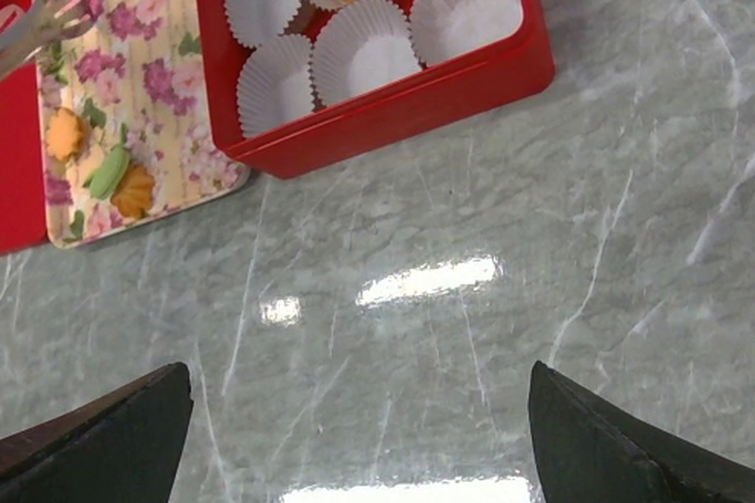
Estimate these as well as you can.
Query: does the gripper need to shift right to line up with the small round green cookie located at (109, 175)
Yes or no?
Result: no
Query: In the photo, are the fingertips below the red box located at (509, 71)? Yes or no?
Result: yes
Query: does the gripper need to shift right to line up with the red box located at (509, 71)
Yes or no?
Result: yes
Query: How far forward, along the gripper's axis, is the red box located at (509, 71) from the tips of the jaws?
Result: around 21.5 cm
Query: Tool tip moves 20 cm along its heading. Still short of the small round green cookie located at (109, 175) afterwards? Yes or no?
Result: yes
